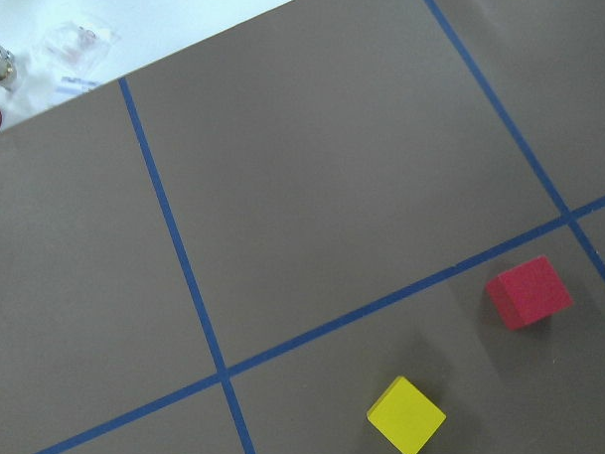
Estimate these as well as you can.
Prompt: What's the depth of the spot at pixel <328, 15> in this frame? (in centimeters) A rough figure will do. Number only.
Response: 60

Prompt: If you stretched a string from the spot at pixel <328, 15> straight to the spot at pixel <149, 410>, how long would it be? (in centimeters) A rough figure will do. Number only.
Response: 52

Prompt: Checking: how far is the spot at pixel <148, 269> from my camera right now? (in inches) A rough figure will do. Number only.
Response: 21

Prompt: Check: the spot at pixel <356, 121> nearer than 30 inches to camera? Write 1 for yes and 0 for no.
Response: 1

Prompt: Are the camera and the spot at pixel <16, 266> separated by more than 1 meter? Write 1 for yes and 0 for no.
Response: 0

